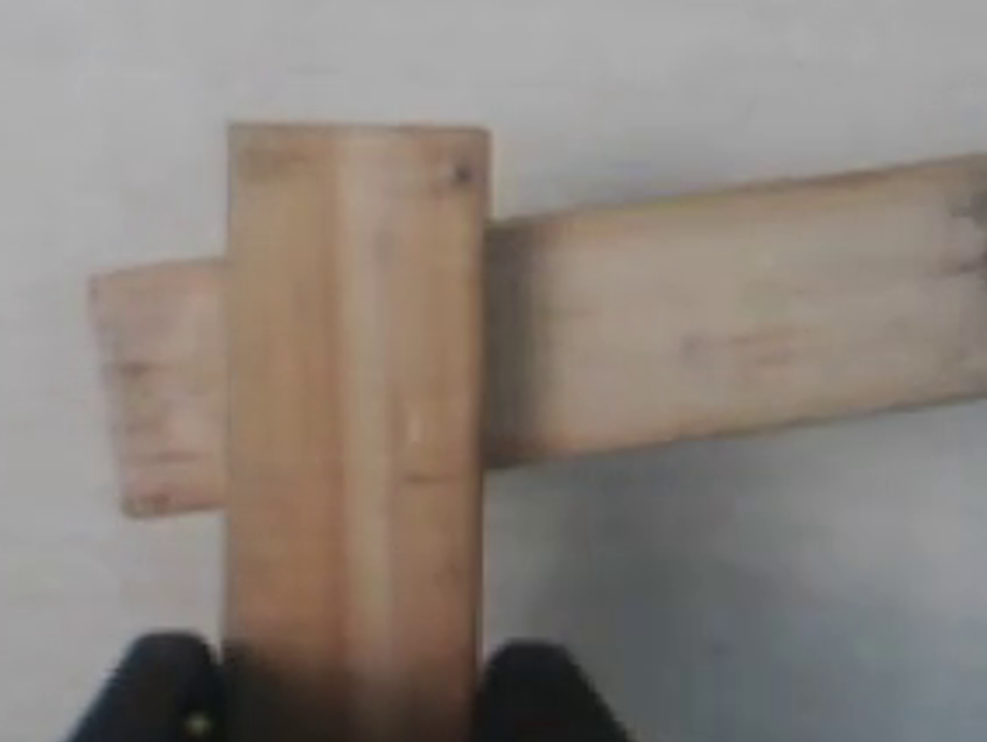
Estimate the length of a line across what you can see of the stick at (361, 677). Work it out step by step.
Actual size ≈ 1.5 cm
Edge pixels: (231, 675), (473, 679)
Apparent size = √((473 − 231)² + (679 − 675)²) = 242 px
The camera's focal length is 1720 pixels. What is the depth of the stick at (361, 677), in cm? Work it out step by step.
Distance = focal length × actual size / apparent size = 1720 × 1.5 / 242 = 10.7 cm
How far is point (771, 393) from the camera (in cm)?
11.2
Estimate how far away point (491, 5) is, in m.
0.15
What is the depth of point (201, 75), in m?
0.16
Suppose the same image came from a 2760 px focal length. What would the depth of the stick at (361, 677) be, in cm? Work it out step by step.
Distance = focal length × actual size / apparent size = 2760 × 1.5 / 242 = 17.1 cm
